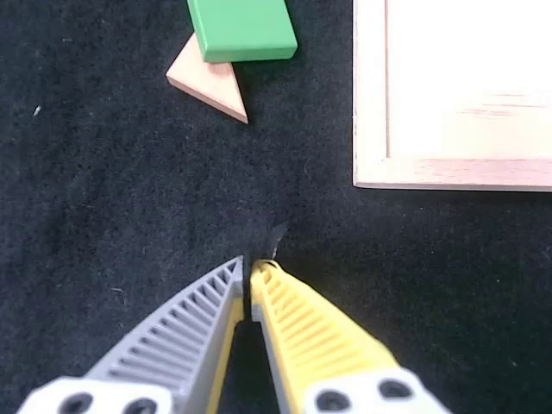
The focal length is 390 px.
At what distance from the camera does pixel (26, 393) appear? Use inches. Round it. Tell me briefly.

Depth: 5 inches.

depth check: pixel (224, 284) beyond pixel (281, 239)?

No.

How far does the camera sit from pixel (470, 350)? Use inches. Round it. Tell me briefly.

About 5 inches from the camera.

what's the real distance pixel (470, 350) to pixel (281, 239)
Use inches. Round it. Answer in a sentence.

My estimate is 3 inches.

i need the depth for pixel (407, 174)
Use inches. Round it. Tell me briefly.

5 inches.

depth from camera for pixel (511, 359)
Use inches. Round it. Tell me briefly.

Roughly 5 inches from the viewpoint.

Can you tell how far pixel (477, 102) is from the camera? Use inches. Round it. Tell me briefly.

Around 6 inches.

